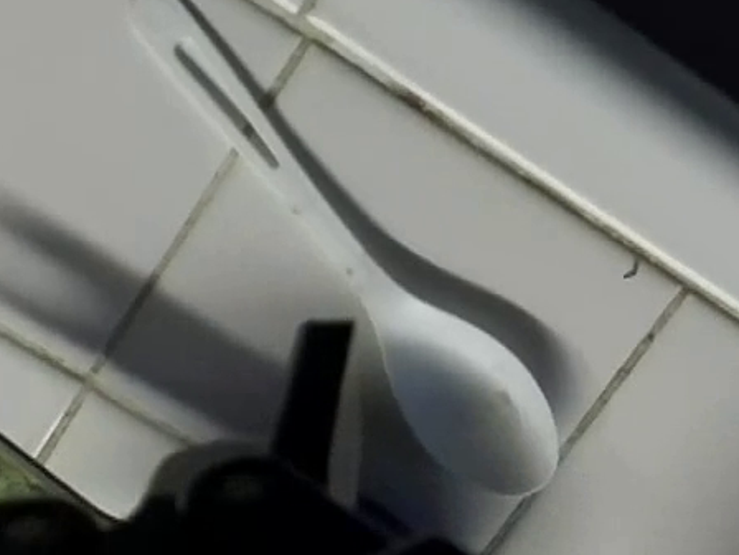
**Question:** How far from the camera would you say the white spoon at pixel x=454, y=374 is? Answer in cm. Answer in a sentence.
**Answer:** Relative to the camera, the white spoon at pixel x=454, y=374 sits at a depth of 30.7 cm.

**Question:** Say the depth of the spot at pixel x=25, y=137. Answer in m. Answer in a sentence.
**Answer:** From where the picture was taken, the spot at pixel x=25, y=137 is about 0.293 m away.

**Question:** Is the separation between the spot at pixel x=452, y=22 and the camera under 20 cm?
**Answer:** No.

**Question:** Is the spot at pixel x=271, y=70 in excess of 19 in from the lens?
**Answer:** No.

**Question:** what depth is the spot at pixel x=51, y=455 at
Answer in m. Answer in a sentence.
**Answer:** The estimated depth of the spot at pixel x=51, y=455 from the camera is 0.320 m.

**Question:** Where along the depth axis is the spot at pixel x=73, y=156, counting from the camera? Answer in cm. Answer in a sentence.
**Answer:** The camera is separated from the spot at pixel x=73, y=156 by 29.4 cm.

